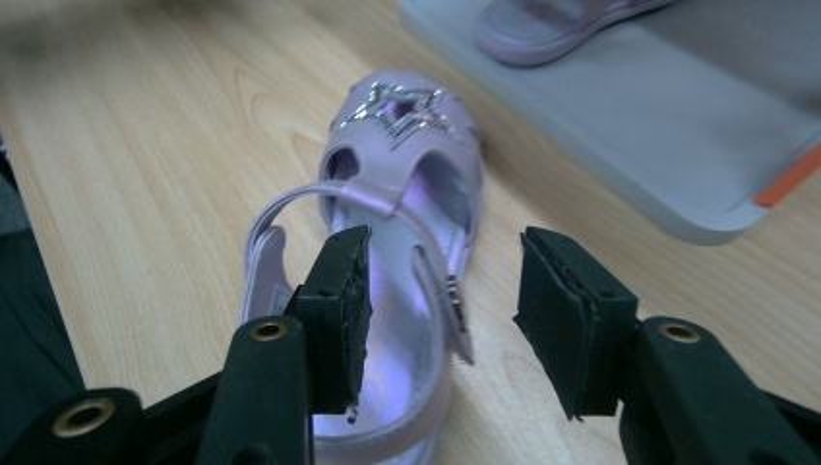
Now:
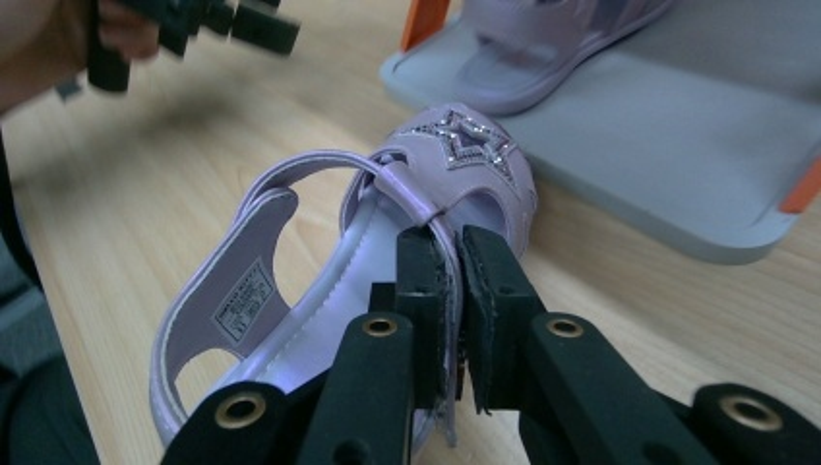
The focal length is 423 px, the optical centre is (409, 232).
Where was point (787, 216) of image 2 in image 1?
[758, 208]
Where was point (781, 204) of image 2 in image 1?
[756, 197]
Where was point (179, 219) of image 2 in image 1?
[166, 111]
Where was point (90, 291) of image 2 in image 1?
[63, 168]
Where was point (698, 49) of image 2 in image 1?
[714, 38]
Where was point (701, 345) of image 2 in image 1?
[659, 310]
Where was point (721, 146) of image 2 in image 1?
[715, 135]
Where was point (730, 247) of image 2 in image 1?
[704, 228]
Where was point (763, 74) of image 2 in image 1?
[768, 75]
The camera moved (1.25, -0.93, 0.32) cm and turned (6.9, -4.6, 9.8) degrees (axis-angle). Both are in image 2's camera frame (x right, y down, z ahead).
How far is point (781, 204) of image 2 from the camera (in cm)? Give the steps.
Same point in image 1: (756, 197)
Lens distortion: small
With the camera's turn undone = (756, 197) rotated by (-6.9, 4.6, -9.8) degrees = (805, 182)
Parallax in x = 805 - 781 = 24 px
Pixels from centre = 805 - 409 = 396 px
Depth = (focal length * move right - pixels from centre * move ahead) / parallax = (423 * 1.25 - 396 * 0.32) / 24 = (528.75 - 126.72) / 24 = 402.03 / 24 = 16.8 cm
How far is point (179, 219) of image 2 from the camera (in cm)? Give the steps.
Same point in image 1: (166, 111)
Lens distortion: small
With the camera's turn undone = (166, 111) rotated by (-6.9, 4.6, -9.8) degrees = (202, 205)
Parallax in x = 202 - 179 = 23 px
Pixels from centre = 202 - 409 = -207 px
Depth = (focal length * move right - pixels from centre * move ahead) / parallax = (423 * 1.25 - (-207) * 0.32) / 23 = (528.75 - (-66.24)) / 23 = 594.99 / 23 = 25.9 cm
